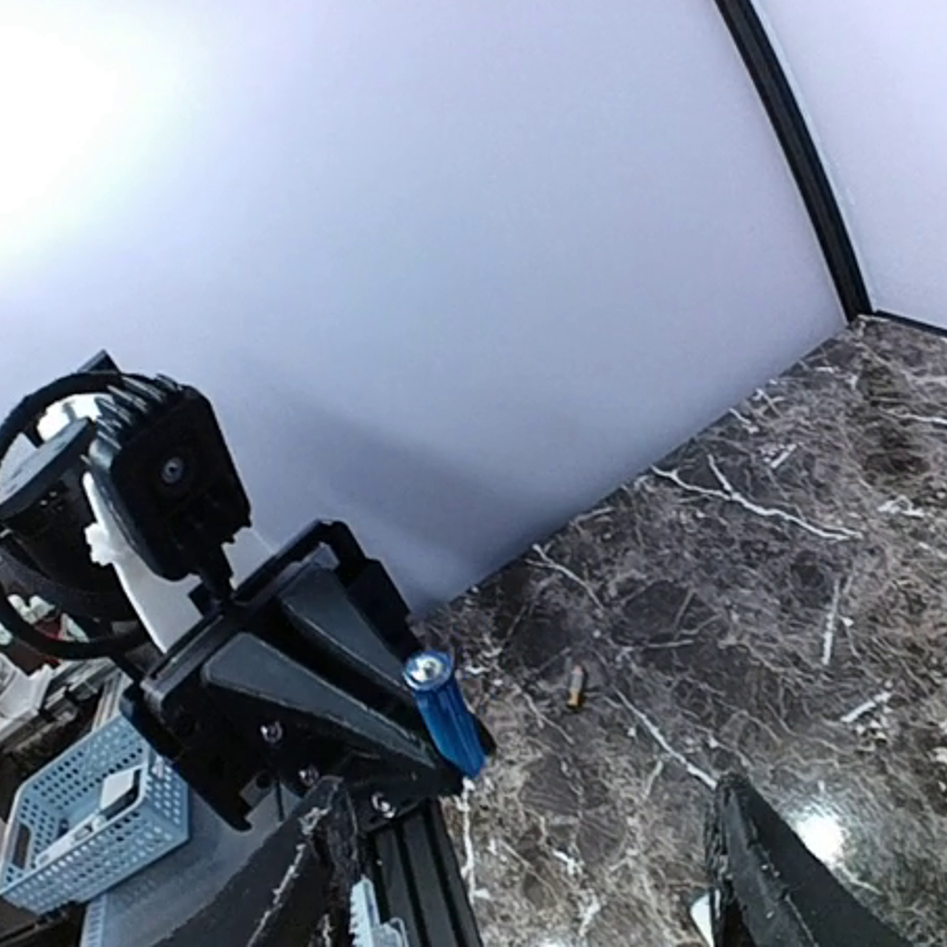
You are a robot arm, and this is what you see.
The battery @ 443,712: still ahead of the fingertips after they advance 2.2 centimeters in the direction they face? yes
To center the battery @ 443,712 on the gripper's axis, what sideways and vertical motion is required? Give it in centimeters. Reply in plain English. The alignment correction needed for the battery @ 443,712 in gripper coordinates is 1.9 centimeters left and 2.9 centimeters down.
